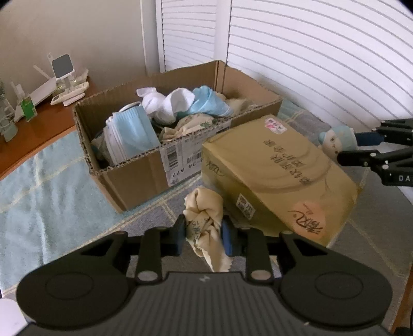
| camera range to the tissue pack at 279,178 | 5 inches |
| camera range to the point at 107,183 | 5 inches |
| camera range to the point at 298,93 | 13 inches |
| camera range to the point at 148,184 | 7 inches |
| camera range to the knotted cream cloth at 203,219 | 5 inches |
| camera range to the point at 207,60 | 21 inches |
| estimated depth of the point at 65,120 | 15 inches |
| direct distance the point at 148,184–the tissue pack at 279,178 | 4 inches |
